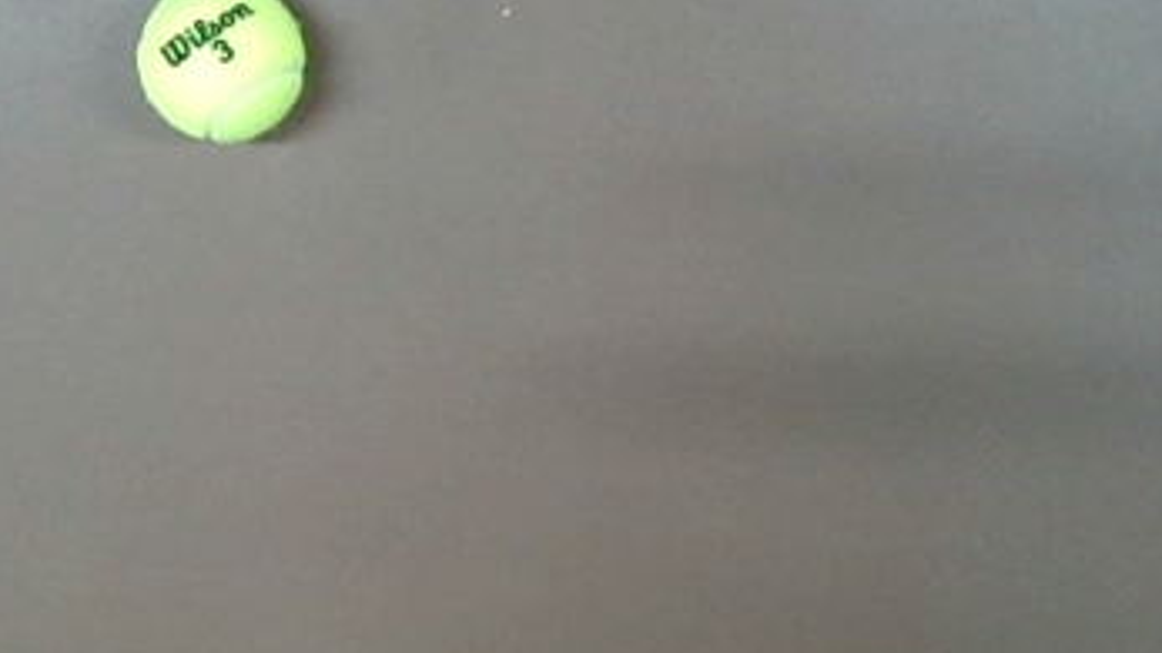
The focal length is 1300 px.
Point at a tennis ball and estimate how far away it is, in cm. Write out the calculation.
Pixel: (222, 55)
Edges: (138, 60), (303, 60)
Size in the image = 303 − 138 = 165 px
Real size ≈ 6.6 cm
Distance from the camera = focal length × real size / size in the image = 1300 × 6.6 / 165 = 52.0 cm
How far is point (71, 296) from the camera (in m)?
0.594
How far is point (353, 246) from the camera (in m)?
0.589
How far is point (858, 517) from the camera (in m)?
0.612
